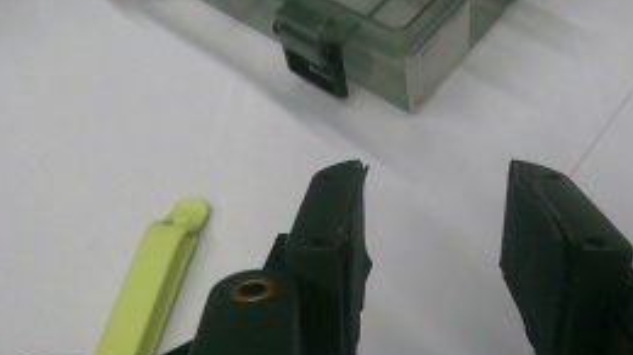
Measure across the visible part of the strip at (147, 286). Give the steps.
Physical size ≈ 1.7 cm
Opposite edges: (124, 277), (176, 298)
Size in the image = √((176 - 124)² + (298 - 277)²) = 56 px
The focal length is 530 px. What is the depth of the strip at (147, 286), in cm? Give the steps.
Distance = focal length · physical size / size in the image = 530 · 1.7 / 56 = 16.1 cm
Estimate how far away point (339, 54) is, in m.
0.18
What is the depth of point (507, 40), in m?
0.20
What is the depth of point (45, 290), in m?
0.18
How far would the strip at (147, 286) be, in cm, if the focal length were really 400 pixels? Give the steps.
Distance = focal length · physical size / size in the image = 400 · 1.7 / 56 = 12.1 cm
